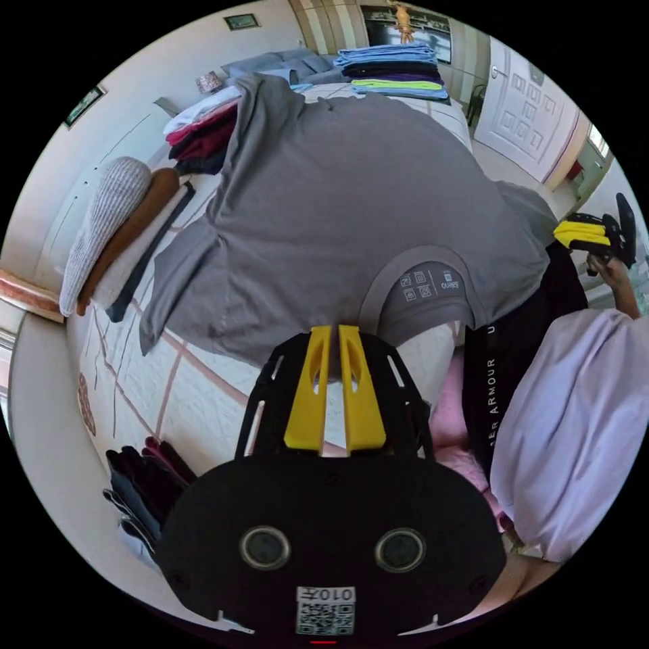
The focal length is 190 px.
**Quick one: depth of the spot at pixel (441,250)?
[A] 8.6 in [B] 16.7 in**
[A]

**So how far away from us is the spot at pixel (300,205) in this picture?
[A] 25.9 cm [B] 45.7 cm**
[A]

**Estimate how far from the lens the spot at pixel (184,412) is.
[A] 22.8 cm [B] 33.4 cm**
[A]

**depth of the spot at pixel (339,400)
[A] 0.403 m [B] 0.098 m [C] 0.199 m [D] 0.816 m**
[C]

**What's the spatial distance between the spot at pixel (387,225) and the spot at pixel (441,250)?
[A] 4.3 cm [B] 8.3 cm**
[B]

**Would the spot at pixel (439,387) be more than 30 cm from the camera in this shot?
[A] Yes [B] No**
[B]

